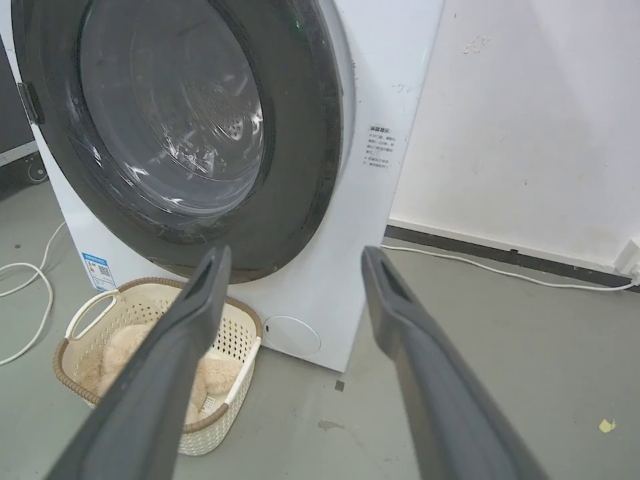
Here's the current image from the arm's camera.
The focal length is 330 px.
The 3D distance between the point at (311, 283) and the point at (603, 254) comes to 34.9 inches.
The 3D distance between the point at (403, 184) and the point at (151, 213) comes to 27.3 inches.
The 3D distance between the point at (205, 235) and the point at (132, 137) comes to 8.2 inches.
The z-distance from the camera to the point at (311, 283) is 20.5 inches.
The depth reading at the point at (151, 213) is 19.3 inches.
